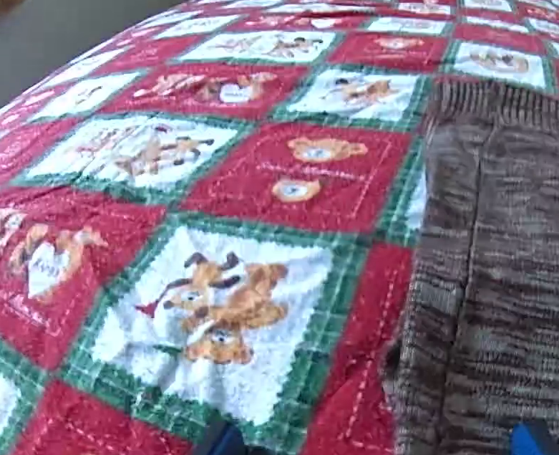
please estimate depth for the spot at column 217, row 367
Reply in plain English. The camera is 13.1 centimeters from the spot at column 217, row 367.
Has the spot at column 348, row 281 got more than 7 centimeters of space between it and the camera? Yep.
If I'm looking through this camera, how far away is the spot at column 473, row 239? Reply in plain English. Looks like 13.9 centimeters.
